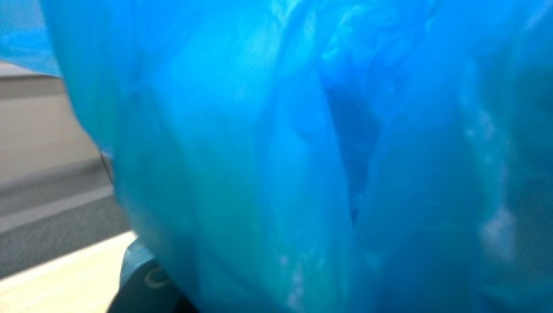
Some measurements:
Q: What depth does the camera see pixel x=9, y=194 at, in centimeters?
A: approximately 131.1 centimeters
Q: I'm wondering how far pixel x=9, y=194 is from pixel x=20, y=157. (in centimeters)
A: approximately 20.7 centimeters
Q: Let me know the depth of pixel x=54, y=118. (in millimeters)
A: approximately 1263 millimeters
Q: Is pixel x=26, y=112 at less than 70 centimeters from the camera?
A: no
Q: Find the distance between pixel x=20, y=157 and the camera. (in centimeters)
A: approximately 125.9 centimeters
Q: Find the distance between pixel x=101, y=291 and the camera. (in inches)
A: approximately 16.1 inches
